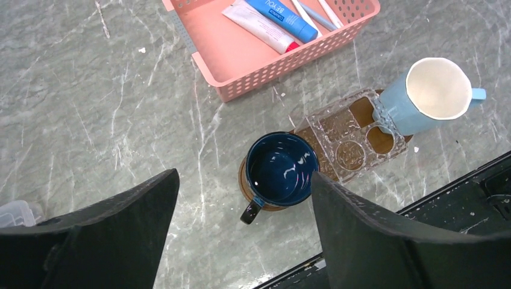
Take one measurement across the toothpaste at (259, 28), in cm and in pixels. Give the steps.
Physical size ~ 3.6 cm
Edges: (255, 35), (267, 19)
Size in pixels = sqrt((267 - 255)**2 + (35 - 19)**2) = 20 px
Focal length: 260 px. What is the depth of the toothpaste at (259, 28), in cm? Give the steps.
Distance = focal length * physical size / size in pixels = 260 * 3.6 / 20 = 46.8 cm
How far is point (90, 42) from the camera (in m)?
0.456
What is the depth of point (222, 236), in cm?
39.4
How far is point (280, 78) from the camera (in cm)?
45.6
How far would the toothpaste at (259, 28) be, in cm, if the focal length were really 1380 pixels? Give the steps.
Distance = focal length * physical size / size in pixels = 1380 * 3.6 / 20 = 248.4 cm
